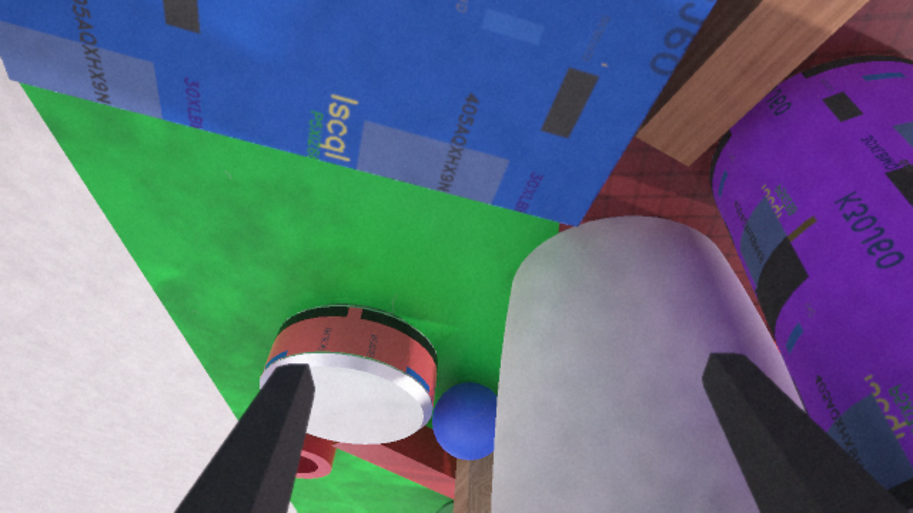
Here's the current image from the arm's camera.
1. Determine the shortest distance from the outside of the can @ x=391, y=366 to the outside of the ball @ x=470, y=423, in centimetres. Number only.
0.6
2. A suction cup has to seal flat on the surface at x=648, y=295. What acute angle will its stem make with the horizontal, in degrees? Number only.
4
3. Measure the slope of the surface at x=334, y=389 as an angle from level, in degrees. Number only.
0
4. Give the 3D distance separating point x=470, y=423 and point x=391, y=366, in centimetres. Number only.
6.1
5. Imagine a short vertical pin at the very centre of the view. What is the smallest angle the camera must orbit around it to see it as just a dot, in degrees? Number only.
46
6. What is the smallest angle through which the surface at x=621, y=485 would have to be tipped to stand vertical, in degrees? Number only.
1
